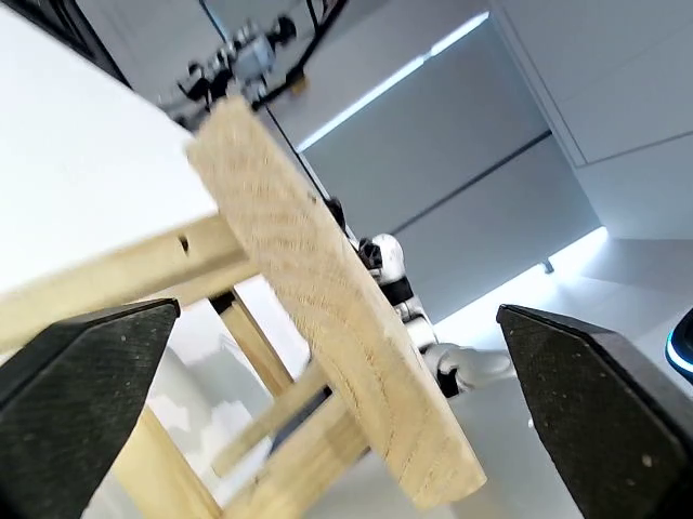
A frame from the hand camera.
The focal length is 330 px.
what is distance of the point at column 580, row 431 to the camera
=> The point at column 580, row 431 appears at a camera distance of 65 millimetres.
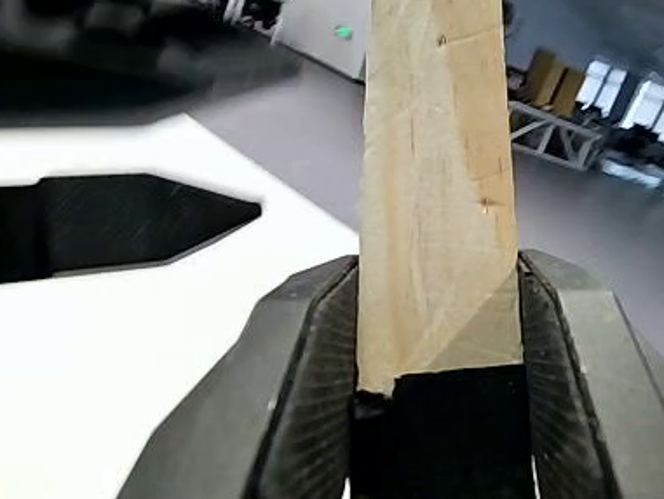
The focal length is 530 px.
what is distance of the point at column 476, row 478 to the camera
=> The point at column 476, row 478 appears at a camera distance of 78 millimetres.
